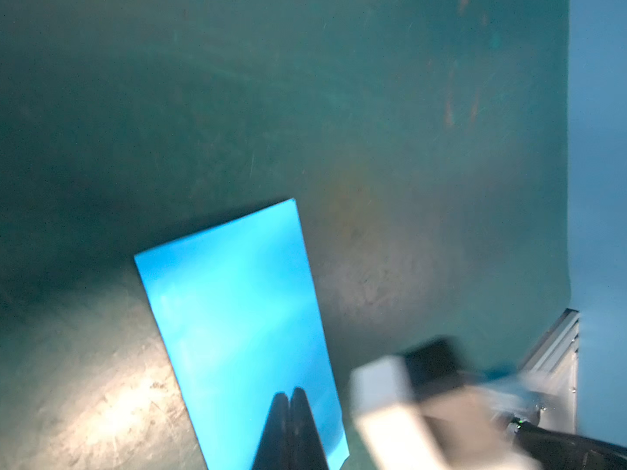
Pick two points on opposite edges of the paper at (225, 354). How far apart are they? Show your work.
Real size: about 10.0 cm
Edges: (172, 366), (323, 332)
Size in pixels = sqrt((323 - 172)^2 + (366 - 332)^2) = 155 px
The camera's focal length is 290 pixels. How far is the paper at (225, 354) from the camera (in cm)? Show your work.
Depth = focal length * real size / size in pixels = 290 * 10.0 / 155 = 18.7 cm
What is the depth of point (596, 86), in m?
0.430
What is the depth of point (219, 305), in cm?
16.5
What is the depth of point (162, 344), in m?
0.150
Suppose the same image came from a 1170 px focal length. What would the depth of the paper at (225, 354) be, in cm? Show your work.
Depth = focal length * real size / size in pixels = 1170 * 10.0 / 155 = 75.5 cm
